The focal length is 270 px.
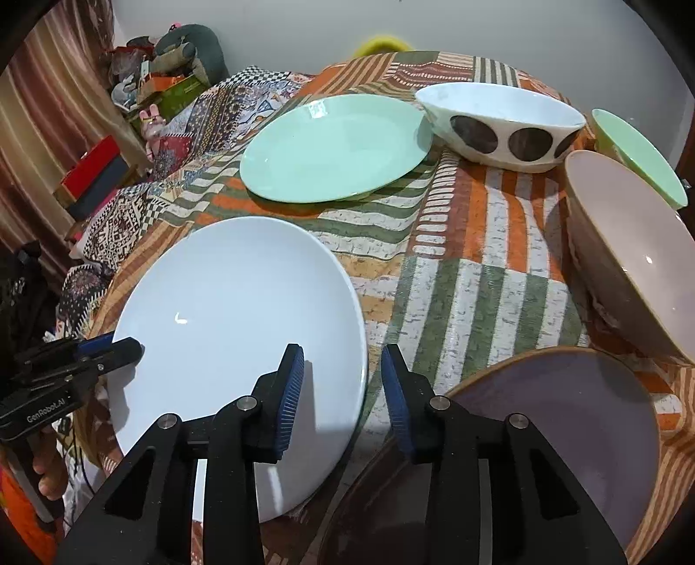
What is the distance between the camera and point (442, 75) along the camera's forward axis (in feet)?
1.243

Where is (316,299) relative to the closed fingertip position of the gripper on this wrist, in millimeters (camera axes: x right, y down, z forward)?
(-13, -31, 8)

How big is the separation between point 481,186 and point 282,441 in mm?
168

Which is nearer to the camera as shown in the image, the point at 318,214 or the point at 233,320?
the point at 233,320

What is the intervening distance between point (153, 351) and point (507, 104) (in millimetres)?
364

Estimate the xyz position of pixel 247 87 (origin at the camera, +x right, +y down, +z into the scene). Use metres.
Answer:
(-0.282, -0.613, 0.612)

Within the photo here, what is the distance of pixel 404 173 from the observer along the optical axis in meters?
0.175

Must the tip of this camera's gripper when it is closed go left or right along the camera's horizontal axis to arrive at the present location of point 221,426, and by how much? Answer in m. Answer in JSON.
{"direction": "left", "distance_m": 0.035}

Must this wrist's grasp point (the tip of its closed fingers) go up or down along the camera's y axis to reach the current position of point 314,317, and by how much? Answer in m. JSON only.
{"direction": "up", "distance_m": 0.022}

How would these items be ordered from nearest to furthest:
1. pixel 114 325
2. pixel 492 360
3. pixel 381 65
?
pixel 492 360 < pixel 114 325 < pixel 381 65

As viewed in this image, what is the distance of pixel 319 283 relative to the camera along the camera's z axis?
139mm

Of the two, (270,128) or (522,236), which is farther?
(270,128)

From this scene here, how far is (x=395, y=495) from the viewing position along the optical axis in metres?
0.084

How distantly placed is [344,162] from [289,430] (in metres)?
0.205

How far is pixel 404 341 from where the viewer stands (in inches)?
4.63

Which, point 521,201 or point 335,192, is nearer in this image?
point 521,201

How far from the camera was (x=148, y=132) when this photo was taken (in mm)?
607

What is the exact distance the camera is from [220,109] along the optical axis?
622 mm

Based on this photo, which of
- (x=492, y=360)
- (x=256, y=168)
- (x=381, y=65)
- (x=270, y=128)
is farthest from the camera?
(x=381, y=65)

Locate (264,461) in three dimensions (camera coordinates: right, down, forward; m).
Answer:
(-0.021, 0.049, 0.063)

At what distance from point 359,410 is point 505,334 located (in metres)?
0.073

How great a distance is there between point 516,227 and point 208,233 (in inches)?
7.87

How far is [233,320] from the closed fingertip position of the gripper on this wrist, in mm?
72

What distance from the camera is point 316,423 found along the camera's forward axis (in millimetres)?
108

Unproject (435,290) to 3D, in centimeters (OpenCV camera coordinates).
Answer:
(4.5, 0.1, 12.1)

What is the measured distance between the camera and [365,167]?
0.202 metres

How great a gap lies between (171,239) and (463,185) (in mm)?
260
